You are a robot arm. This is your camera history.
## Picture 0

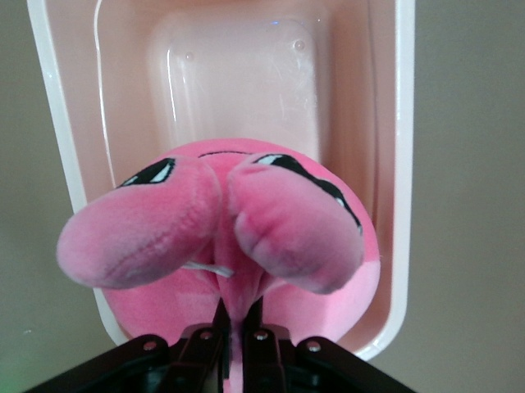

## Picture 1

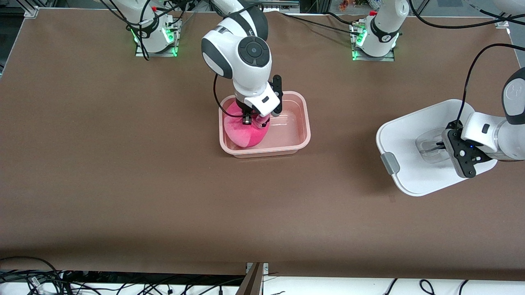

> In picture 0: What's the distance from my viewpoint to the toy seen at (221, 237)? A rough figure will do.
13 cm
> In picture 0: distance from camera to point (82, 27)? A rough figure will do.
22 cm
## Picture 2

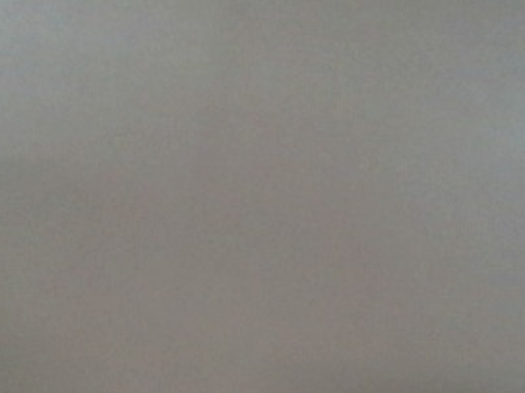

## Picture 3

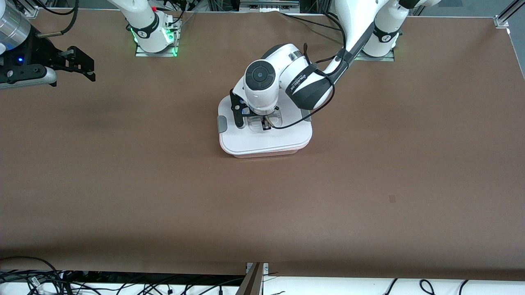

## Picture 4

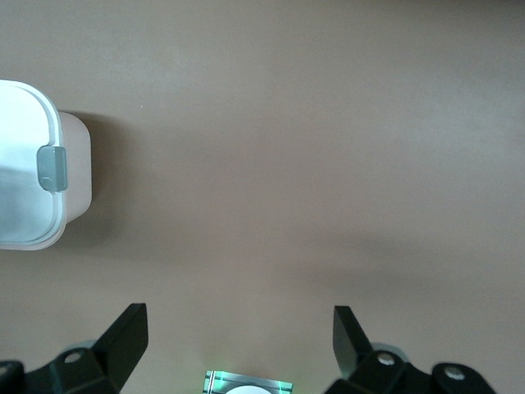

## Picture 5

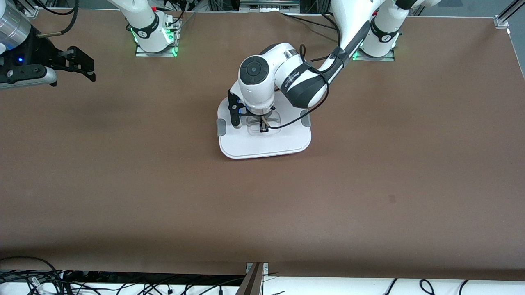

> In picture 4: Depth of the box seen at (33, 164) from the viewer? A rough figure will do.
45 cm
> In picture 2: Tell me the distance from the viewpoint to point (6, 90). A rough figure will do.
59 cm
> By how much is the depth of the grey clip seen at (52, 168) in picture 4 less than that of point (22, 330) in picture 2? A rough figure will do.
15 cm
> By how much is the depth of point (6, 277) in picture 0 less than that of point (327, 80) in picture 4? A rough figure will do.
17 cm
